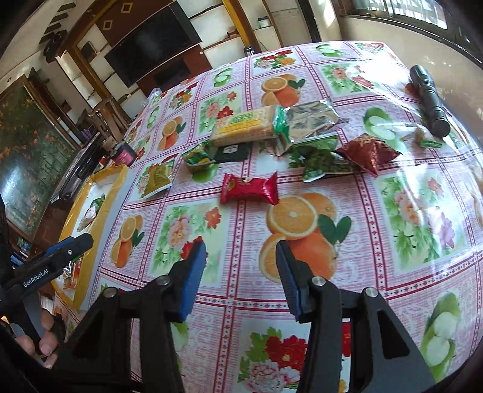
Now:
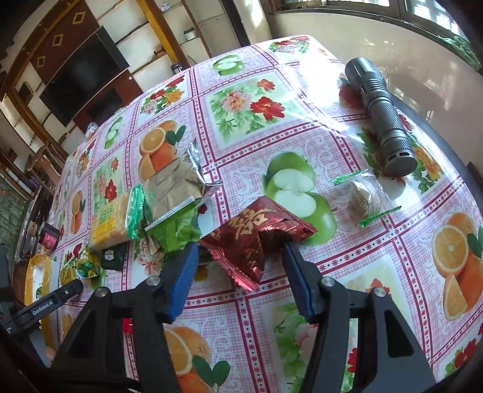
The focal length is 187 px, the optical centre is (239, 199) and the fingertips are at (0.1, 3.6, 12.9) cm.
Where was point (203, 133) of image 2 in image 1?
[320, 85]
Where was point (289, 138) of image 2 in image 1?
[377, 100]
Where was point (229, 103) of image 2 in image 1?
[337, 73]
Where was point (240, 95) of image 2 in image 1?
[344, 70]
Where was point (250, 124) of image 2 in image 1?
[353, 87]
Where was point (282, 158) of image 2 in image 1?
[373, 110]
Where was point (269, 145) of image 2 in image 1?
[365, 101]
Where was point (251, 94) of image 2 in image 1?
[351, 72]
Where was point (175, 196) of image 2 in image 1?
[313, 120]
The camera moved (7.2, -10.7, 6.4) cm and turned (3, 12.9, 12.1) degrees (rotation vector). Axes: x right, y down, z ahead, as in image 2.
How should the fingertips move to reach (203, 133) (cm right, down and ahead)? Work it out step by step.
Match in image 1: (320, 85)
Lens distortion: too large to triangulate
Depth ≈ 19.4 cm
Right of the camera ≈ -4.0 cm
Down from the camera ≈ -7.3 cm
From the fingertips = (right, down, depth) - fingertips = (-4.0, -7.3, 19.4) - (0.1, 3.6, 12.9) = (-4.1, -10.9, 6.5) cm
Would the fingertips close on that exact spot? no
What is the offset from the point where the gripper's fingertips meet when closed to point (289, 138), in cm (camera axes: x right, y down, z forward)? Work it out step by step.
Match in image 1: (377, 100)
Lens distortion: too large to triangulate
Depth ≈ 16.4 cm
Right of the camera ≈ 4.6 cm
Down from the camera ≈ -5.8 cm
From the fingertips = (right, down, depth) - fingertips = (4.6, -5.8, 16.4) - (0.1, 3.6, 12.9) = (4.5, -9.4, 3.5) cm
Would the fingertips close on that exact spot? no
